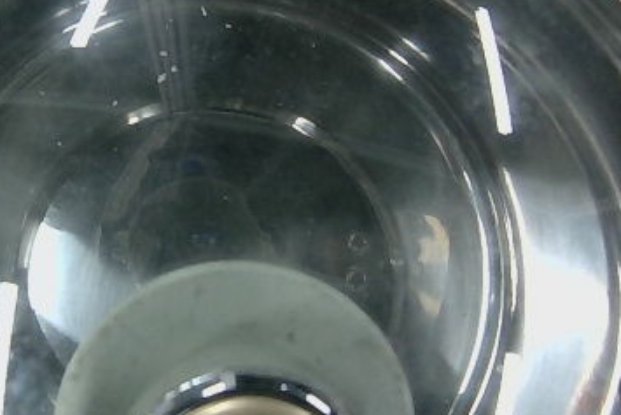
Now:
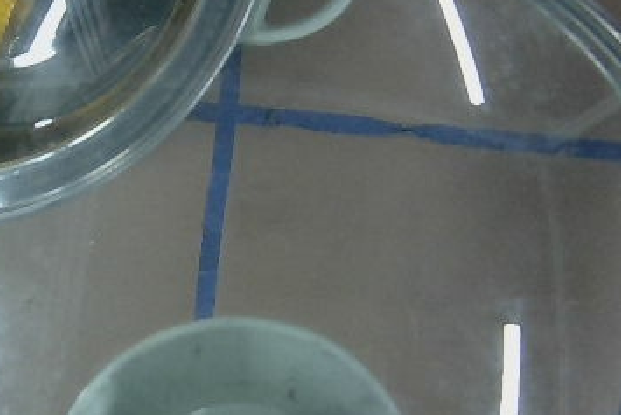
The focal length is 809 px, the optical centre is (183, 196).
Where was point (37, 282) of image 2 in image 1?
out of view
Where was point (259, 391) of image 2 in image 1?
moved
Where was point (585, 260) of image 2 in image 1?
out of view
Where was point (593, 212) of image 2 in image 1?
out of view
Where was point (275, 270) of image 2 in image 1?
out of view
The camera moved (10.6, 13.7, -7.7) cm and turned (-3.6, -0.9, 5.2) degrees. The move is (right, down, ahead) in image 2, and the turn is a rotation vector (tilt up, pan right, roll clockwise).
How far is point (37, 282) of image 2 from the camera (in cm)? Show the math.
Same point in image 1: out of view, so can't triangulate
Estimated depth ≈ 42.7 cm
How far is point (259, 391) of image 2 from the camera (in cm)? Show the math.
Same point in image 1: it moved, so can't triangulate
Estimated depth ≈ 15.2 cm
